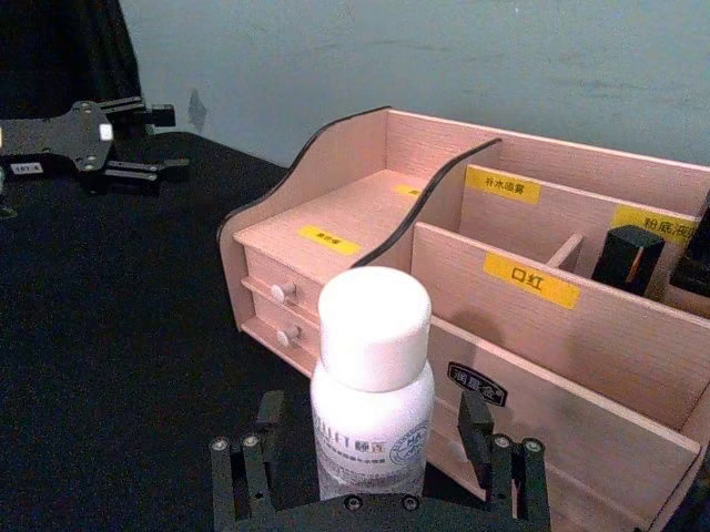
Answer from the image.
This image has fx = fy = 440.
The spot at pixel (150,450) or the spot at pixel (87,129), which one's closer? Reply in plain English.
=> Of the spot at pixel (87,129) and the spot at pixel (150,450), the camera is closer to the spot at pixel (150,450).
What's the distance from my viewpoint to the spot at pixel (662,276)? Reply in plain English.
=> The estimated depth of the spot at pixel (662,276) from the camera is 8.8 inches.
Which sits closer to the camera, the spot at pixel (234,39) or the spot at pixel (499,507), in this frame? Reply in plain English.
=> In the depth comparison of the spot at pixel (234,39) and the spot at pixel (499,507), the closer one is the spot at pixel (499,507).
Judging from the image, how far is the spot at pixel (499,507) from the spot at pixel (662,276)? Reply in plain English.
=> Measured in 3D, the distance from the spot at pixel (499,507) to the spot at pixel (662,276) is 6.9 inches.
The spot at pixel (176,466) is how far from the camera? Reply in plain English.
=> In this image, the depth of the spot at pixel (176,466) is roughly 9.7 inches.
how far away is the spot at pixel (332,45) from the camera in this shot
Reply in plain English.
=> From the viewpoint of this photo, the spot at pixel (332,45) is 19.9 inches away.
